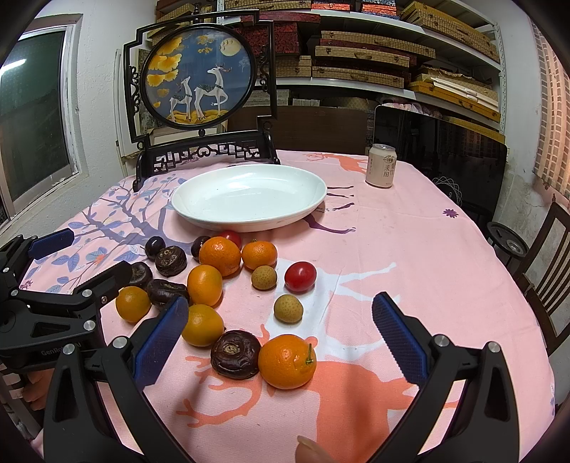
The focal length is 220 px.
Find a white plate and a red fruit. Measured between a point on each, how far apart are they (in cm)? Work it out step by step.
White plate: pixel (250, 196), depth ≈ 38.5 cm
Red fruit: pixel (301, 274), depth ≈ 20.6 cm
Gap in the image plane ≈ 12.8 cm
Depth gap = 38.5 - 20.6 = 17.9 cm
Distance = sqrt(gap in the image plane^2 + depth gap^2) = sqrt(12.8^2 + 17.9^2) = 22.0 cm
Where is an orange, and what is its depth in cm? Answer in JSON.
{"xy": [288, 360], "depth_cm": 12.2}
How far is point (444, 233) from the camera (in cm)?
28.2
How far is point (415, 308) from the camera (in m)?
0.18
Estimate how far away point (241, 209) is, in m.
0.34
